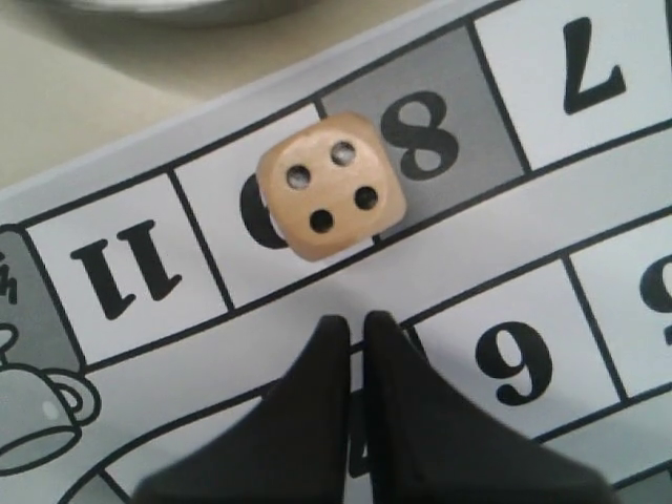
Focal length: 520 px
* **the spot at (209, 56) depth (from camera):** 15 centimetres
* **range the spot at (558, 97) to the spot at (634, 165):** 3 centimetres
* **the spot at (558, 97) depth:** 14 centimetres
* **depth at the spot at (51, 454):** 15 centimetres
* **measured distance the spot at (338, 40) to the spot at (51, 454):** 15 centimetres
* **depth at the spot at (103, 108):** 15 centimetres
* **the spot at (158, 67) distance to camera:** 15 centimetres
